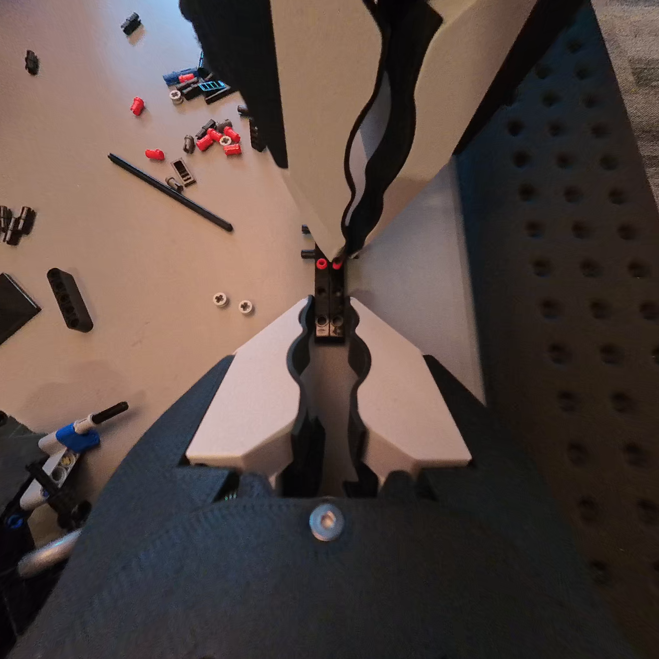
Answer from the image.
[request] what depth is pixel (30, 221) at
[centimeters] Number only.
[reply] 16.6
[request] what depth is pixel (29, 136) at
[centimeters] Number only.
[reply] 18.3
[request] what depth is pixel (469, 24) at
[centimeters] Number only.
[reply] 6.6
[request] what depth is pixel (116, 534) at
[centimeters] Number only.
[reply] 5.1
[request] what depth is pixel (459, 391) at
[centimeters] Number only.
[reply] 8.0
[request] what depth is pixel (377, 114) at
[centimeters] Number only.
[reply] 18.7
